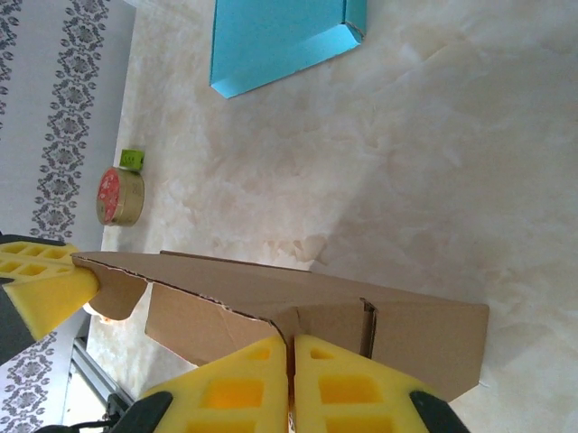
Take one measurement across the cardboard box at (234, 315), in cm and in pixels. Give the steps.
Real size ≈ 23.4 cm
Edge pixels: (97, 296), (482, 351)
Size in the image = √((482 - 97)² + (351 - 296)²) = 389 px
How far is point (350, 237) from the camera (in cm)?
30.5
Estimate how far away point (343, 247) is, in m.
0.308
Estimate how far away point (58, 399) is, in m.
0.717
